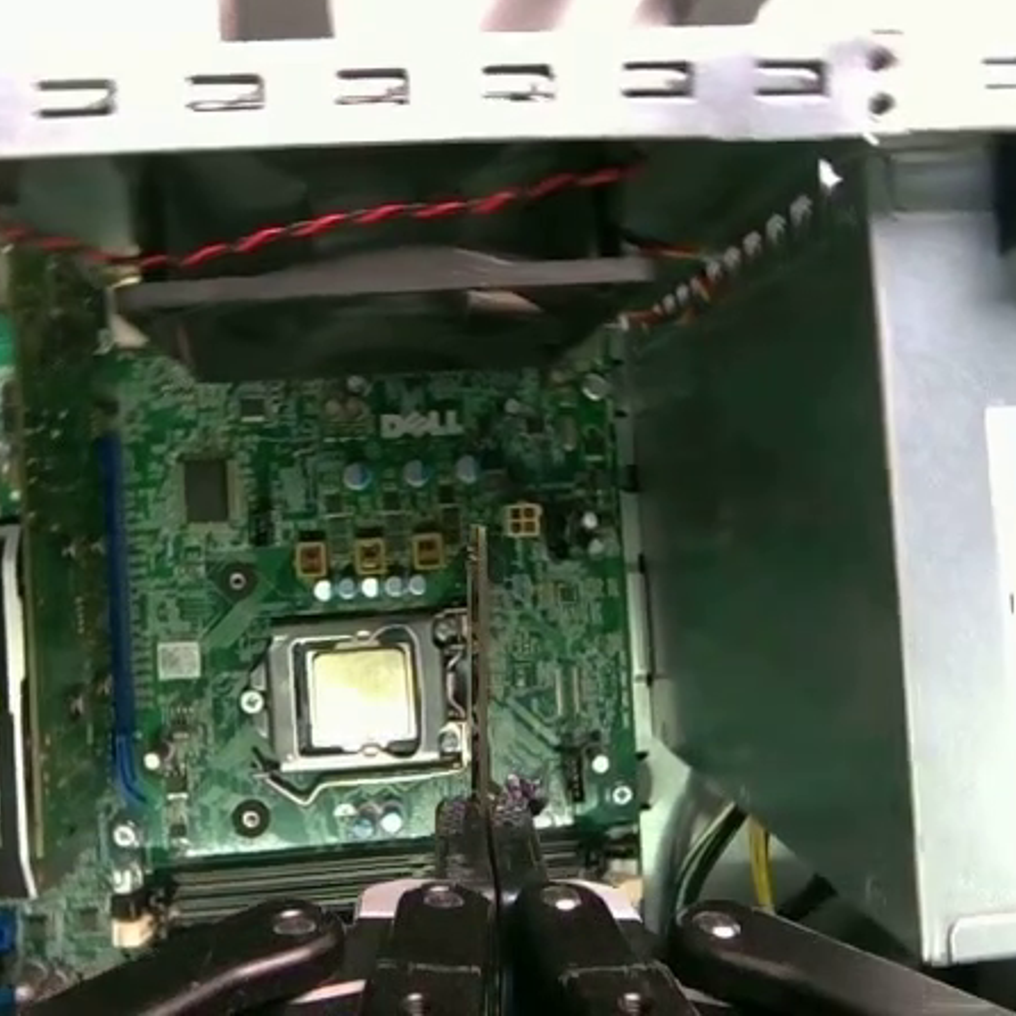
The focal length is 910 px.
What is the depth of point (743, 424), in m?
0.215
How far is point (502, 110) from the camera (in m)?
0.137
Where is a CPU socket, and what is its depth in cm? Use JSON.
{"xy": [363, 691], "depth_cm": 28.2}
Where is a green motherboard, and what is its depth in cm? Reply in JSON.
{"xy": [215, 527], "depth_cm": 28.7}
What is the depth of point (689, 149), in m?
0.146
